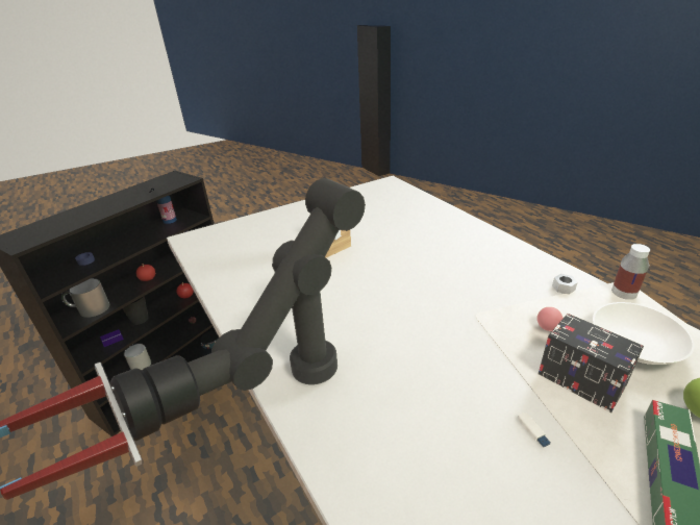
How much more remote from the camera is the ball located at 549,318 than the plug located at 533,429?
a: 27.4 centimeters
b: 14.7 centimeters
c: 4.2 centimeters
d: 7.9 centimeters
-> b
How far does the camera sit from the bottle located at 631,272?
a: 20.8 centimeters
b: 149.6 centimeters
c: 77.5 centimeters
d: 40.1 centimeters
-> c
Measure point 192,348 to the bottle located at 631,272, straight line.
a: 174.3 centimeters
b: 253.0 centimeters
-> a
Please give distance of the ball located at 549,318 from the plug located at 533,429.
a: 39.0 centimeters
b: 12.2 centimeters
c: 21.8 centimeters
-> c
How far is the nut located at 565,283 from where the picture was taken?
a: 56.9 centimeters
b: 82.3 centimeters
-> b
I need to know: is point 311,350 over 100 centimeters from the camera?
a: No
b: Yes
-> a
Is the camera more than 64 centimeters away from point 132,203?
a: Yes
b: No
-> a
which one is more distant point 192,348 or point 533,468
a: point 192,348
b: point 533,468
-> a
